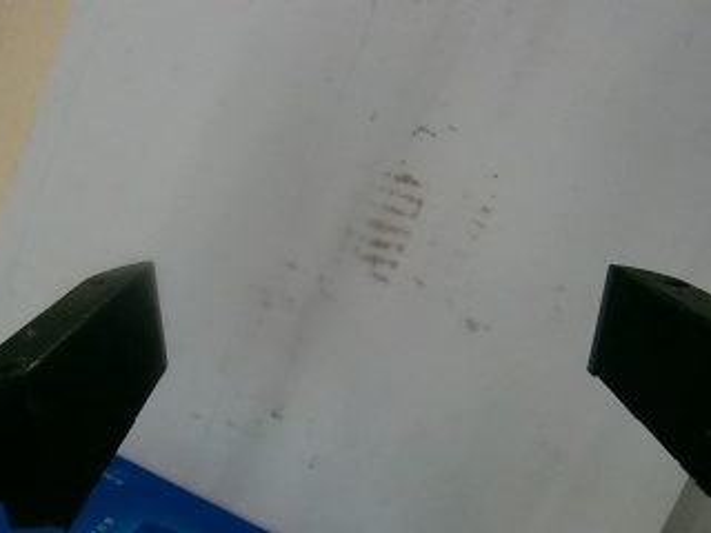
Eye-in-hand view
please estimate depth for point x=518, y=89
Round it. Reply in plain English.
The camera is 31 cm from point x=518, y=89.
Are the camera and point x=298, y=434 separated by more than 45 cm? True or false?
false
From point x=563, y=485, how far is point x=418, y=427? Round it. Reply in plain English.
approx 10 cm
